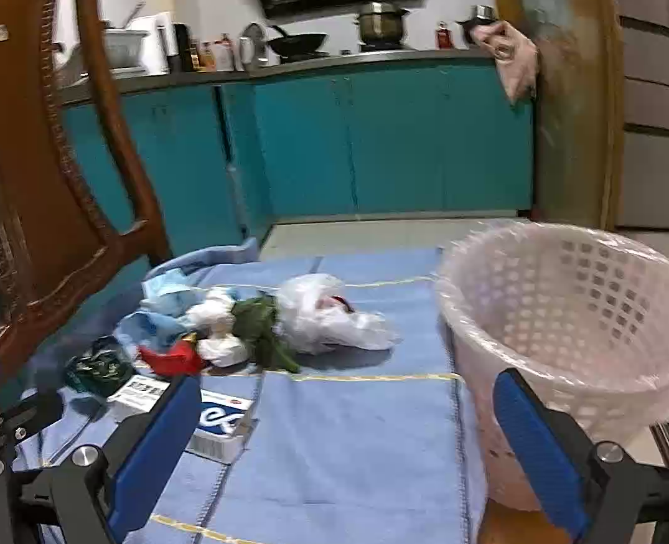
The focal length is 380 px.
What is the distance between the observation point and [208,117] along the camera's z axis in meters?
1.284

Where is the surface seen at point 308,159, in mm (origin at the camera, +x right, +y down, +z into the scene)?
(-123, -530, 1762)

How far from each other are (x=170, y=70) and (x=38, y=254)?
3.650ft

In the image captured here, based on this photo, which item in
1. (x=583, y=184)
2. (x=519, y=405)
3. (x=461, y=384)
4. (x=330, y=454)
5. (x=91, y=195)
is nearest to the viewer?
(x=519, y=405)

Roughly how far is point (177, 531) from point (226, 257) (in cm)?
44.7

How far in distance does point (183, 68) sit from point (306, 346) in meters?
1.540

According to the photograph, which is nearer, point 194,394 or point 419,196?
point 194,394

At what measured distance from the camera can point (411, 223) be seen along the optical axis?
1.776m

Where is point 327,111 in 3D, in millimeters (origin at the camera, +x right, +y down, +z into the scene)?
(-36, -726, 1636)

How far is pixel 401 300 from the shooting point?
1.320ft

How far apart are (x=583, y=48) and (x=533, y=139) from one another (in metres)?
0.673

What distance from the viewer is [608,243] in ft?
1.206

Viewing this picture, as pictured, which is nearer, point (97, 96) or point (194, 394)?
point (194, 394)

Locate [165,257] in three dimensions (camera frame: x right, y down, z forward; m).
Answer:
(-0.257, -0.022, 0.543)

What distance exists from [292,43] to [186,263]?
1575mm

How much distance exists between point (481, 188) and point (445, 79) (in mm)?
532

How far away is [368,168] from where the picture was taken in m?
1.728

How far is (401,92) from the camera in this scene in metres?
1.532

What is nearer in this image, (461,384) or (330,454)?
(330,454)

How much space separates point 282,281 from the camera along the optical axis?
1.603 ft

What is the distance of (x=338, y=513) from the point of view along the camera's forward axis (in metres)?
0.193

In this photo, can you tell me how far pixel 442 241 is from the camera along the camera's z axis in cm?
156.9

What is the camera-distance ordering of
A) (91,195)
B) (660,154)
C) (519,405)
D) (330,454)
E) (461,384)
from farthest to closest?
(660,154) → (91,195) → (461,384) → (330,454) → (519,405)
